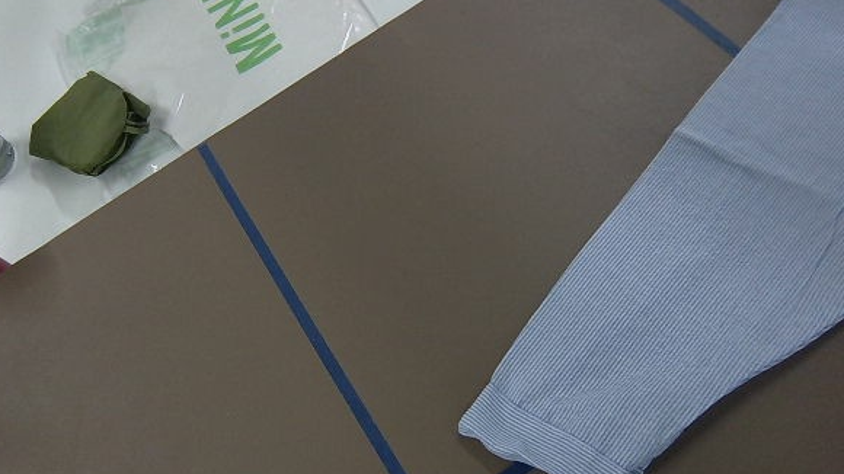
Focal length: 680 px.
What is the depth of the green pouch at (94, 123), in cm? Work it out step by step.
Actual size ≈ 10.9 cm
Opposite edges: (56, 162), (126, 92)
Apparent size = √((126 - 56)² + (162 - 92)²) = 99 px
Depth = focal length · actual size / apparent size = 680 · 10.9 / 99 = 74.9 cm
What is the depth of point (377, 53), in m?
0.614
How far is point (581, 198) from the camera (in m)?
0.511
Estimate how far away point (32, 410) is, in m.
0.545
